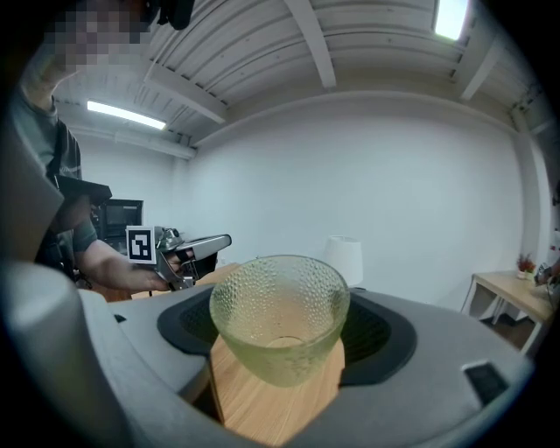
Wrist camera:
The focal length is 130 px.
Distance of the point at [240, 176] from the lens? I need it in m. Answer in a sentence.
The distance between the lens and the point at [240, 176] is 1.52 meters.
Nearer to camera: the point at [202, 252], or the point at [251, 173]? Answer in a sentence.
Between the point at [202, 252] and the point at [251, 173], the lens is nearest to the point at [202, 252].
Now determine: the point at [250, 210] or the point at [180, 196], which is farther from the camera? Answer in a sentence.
Of the point at [250, 210] and the point at [180, 196], the more remote from the camera is the point at [180, 196].
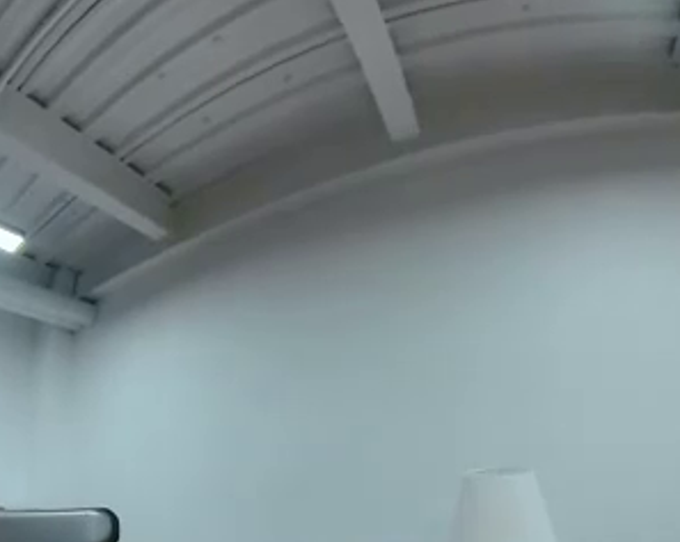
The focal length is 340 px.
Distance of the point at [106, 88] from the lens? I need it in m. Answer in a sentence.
The distance between the lens and the point at [106, 88] is 1.38 meters.
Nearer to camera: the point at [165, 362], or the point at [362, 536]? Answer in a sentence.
Between the point at [165, 362] and the point at [362, 536], the lens is nearest to the point at [362, 536].
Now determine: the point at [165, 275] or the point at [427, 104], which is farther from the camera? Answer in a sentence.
Of the point at [165, 275] and the point at [427, 104], the more remote from the camera is the point at [165, 275].
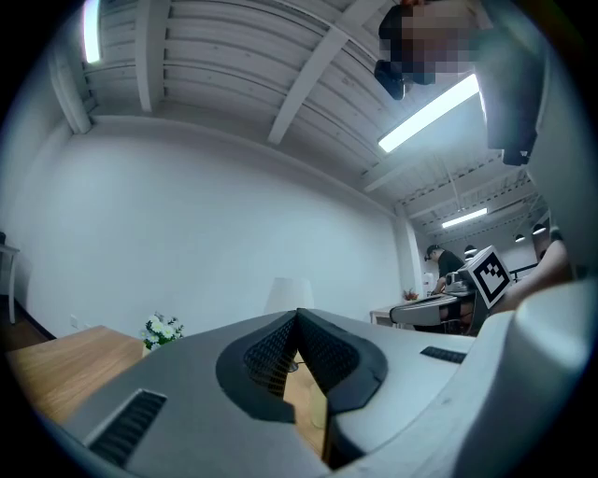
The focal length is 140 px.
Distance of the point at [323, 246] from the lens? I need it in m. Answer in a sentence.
The distance between the lens and the point at [323, 246] is 1.38 meters.
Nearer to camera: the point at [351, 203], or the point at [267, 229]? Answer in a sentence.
Between the point at [351, 203] and the point at [267, 229], the lens is nearest to the point at [267, 229].
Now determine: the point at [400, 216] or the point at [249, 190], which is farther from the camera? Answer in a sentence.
Of the point at [400, 216] and the point at [249, 190], the more remote from the camera is the point at [400, 216].
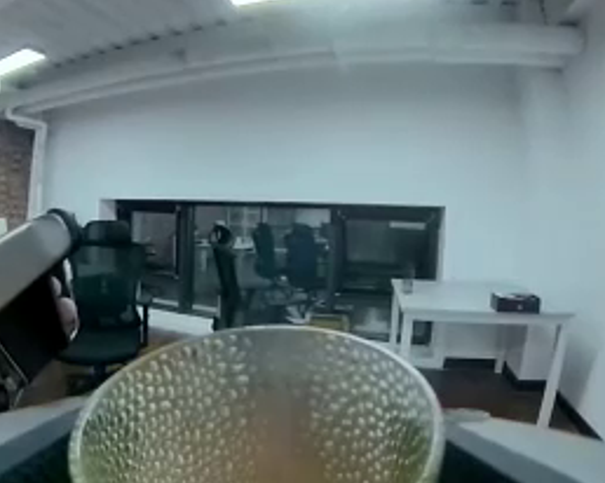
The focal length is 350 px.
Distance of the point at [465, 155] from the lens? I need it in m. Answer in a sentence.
The distance between the lens and the point at [465, 155] is 2.37 meters.
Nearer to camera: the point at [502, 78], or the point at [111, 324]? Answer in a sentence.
Between the point at [502, 78] and the point at [111, 324], the lens is nearest to the point at [111, 324].
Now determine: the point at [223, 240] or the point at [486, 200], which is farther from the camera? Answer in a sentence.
Of the point at [223, 240] and the point at [486, 200], the more remote from the camera is the point at [486, 200].
